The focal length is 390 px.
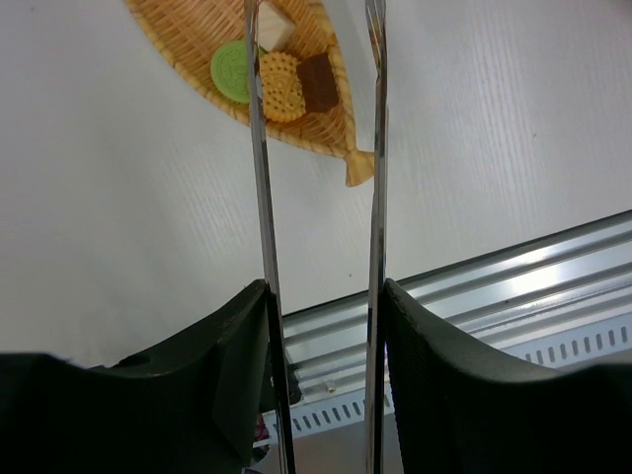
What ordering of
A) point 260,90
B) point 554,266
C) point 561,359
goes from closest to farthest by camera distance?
point 260,90 → point 554,266 → point 561,359

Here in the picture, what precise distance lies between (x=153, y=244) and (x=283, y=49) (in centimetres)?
20.0

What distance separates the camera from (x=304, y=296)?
1.170 feet

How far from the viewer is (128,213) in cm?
33.6

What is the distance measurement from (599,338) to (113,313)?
1.528ft

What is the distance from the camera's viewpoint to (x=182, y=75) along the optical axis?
268 mm

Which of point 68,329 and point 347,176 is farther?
point 68,329

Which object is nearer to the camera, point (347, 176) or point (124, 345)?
point (347, 176)

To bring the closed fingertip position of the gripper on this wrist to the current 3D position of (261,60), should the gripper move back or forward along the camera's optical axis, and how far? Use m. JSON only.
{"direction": "forward", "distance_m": 0.115}

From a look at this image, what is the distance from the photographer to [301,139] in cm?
27.1

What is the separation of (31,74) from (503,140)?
377mm

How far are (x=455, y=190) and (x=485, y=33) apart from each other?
0.118 metres

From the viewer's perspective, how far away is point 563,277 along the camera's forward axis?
0.342 meters

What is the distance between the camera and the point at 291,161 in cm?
31.6

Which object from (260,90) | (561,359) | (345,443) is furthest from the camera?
(345,443)

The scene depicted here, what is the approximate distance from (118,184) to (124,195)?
0.010 m

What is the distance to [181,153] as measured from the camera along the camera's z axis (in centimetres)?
31.7

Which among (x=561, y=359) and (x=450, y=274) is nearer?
(x=450, y=274)

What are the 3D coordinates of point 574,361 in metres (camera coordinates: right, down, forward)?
(0.246, 0.121, 0.370)

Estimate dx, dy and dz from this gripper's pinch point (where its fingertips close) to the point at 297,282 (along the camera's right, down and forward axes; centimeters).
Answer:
(-2.2, 2.2, 20.3)

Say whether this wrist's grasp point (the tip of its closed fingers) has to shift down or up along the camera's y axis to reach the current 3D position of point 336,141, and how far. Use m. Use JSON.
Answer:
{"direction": "up", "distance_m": 0.086}

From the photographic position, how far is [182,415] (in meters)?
0.062

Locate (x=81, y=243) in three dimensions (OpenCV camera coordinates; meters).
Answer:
(-0.217, 0.005, 0.347)

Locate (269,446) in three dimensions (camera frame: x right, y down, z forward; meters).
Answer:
(-0.056, 0.226, 0.413)

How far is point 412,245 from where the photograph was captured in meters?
0.337

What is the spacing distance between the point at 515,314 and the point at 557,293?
4.0 centimetres

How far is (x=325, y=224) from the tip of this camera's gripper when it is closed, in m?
0.187
